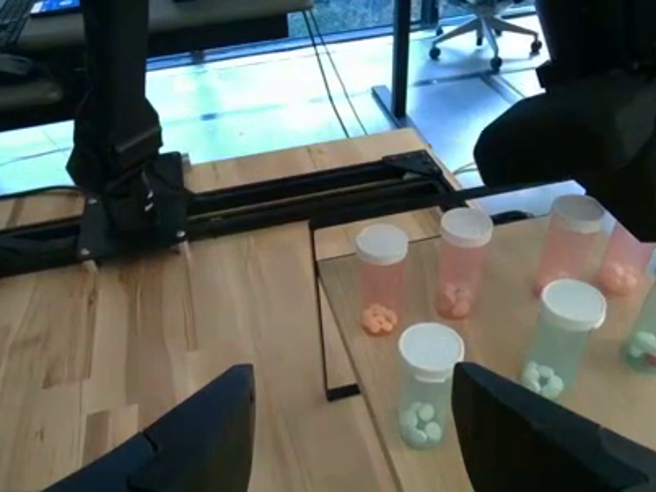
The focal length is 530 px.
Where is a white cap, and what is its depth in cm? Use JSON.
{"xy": [428, 341], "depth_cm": 21.6}
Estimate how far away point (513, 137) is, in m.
0.251
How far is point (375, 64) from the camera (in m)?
3.325
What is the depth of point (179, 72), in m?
3.472
